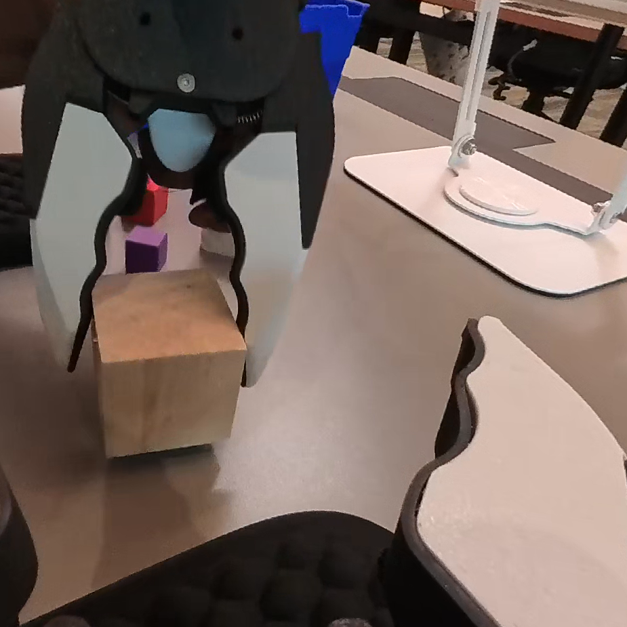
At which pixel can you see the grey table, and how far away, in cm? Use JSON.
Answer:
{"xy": [371, 391], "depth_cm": 27.5}

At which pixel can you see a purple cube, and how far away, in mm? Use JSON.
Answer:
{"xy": [145, 250], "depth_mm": 305}

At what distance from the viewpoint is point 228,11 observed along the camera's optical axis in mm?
179

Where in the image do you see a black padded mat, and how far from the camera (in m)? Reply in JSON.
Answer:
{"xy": [266, 595], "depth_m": 0.162}

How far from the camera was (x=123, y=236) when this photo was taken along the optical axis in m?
0.339

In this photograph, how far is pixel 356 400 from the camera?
10.50 inches

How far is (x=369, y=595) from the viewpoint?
171 millimetres

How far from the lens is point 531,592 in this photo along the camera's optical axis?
0.068 meters

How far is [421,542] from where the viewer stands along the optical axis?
0.072 m

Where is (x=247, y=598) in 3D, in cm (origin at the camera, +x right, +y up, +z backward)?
(-2.1, -8.6, -15.9)

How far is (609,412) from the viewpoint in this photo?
301 mm

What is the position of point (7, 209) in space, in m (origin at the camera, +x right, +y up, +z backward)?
(-0.189, 0.064, -0.307)

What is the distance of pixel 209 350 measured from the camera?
0.182 meters

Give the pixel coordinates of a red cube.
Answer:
[149, 204]
